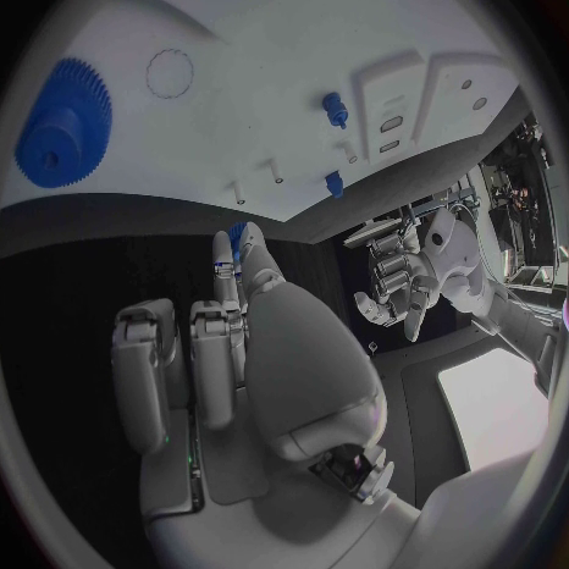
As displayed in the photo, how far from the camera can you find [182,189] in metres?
0.12

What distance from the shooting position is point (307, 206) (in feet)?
0.89

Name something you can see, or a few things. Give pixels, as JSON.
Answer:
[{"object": "blue gear", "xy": [67, 121]}]

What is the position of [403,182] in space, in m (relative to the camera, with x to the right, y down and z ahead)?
(0.263, -0.179, 0.281)

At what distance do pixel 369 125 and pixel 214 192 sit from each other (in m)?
0.15

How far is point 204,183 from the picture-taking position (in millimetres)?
125

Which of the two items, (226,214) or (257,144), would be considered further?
(226,214)

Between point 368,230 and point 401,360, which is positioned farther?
point 401,360

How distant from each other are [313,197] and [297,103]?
0.16 metres

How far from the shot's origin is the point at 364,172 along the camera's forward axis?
0.678 feet

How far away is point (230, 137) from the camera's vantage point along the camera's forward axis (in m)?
0.09

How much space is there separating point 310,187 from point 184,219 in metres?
0.16

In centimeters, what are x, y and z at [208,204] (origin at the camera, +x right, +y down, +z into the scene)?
(-8.3, -7.1, 16.0)

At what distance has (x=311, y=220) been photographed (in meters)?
0.37

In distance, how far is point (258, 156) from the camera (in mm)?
123

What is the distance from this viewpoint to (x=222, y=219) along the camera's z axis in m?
0.21

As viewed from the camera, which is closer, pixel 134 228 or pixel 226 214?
pixel 134 228

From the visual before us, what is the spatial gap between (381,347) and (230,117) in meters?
3.78
